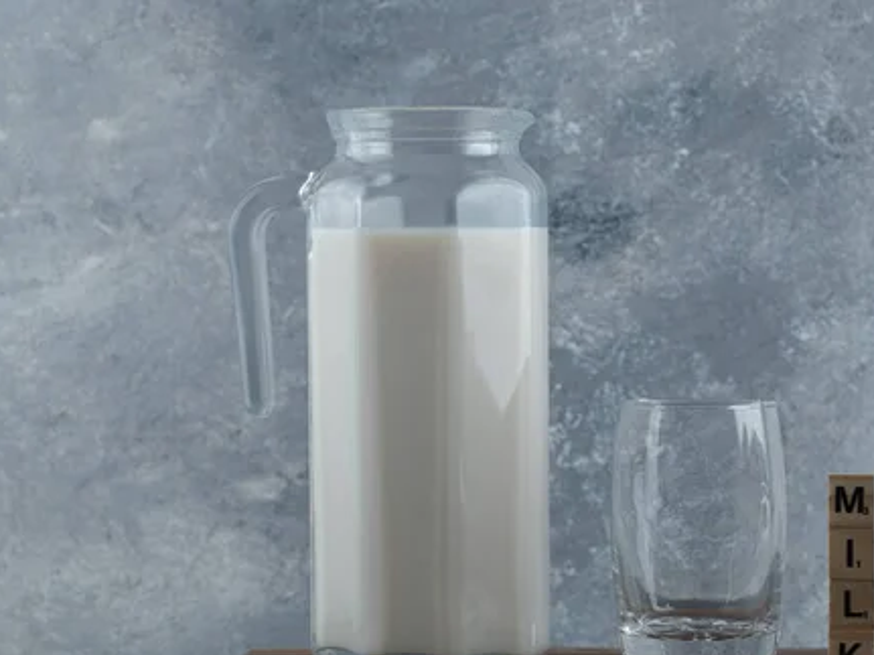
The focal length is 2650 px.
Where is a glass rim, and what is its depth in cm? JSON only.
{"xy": [428, 120], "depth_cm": 106.7}
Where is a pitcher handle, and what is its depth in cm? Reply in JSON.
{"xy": [258, 282], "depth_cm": 110.0}
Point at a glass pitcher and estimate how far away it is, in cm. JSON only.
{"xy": [418, 388], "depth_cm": 104.7}
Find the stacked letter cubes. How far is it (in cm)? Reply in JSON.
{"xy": [852, 578], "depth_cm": 105.0}
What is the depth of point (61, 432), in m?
1.309
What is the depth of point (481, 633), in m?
1.058
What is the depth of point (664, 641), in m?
1.071
